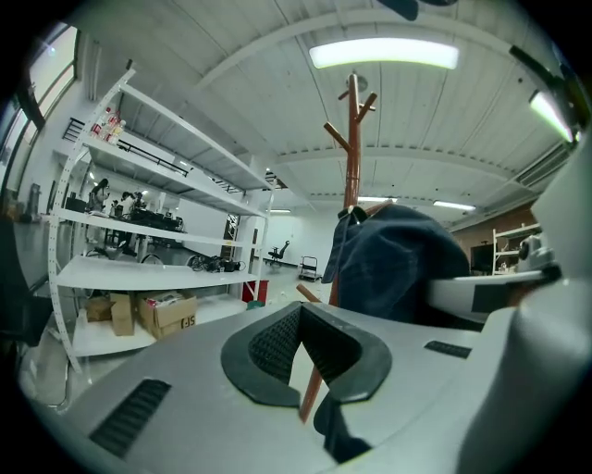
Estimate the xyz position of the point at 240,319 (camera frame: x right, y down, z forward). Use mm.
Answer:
(-34, 51, 74)

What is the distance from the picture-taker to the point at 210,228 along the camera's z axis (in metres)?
3.752

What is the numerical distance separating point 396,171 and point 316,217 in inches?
123.90

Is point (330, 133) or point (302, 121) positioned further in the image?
point (302, 121)

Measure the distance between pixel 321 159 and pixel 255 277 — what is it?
2.286m

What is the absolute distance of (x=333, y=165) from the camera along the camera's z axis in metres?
2.721

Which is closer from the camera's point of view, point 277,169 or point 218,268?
point 218,268

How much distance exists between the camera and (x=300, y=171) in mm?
3201

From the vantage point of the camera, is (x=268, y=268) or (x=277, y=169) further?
(x=268, y=268)

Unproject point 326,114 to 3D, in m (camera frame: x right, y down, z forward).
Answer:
(0.414, -1.673, 1.547)

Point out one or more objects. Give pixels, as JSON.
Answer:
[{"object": "cap", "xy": [392, 264]}]

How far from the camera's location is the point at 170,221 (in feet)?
3.371

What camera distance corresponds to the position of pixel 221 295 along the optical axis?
1860 mm

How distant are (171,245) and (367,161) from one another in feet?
22.995

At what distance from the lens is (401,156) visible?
177.0cm

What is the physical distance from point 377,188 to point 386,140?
1691 millimetres

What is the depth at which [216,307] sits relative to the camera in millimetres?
1483

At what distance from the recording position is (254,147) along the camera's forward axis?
221.8cm
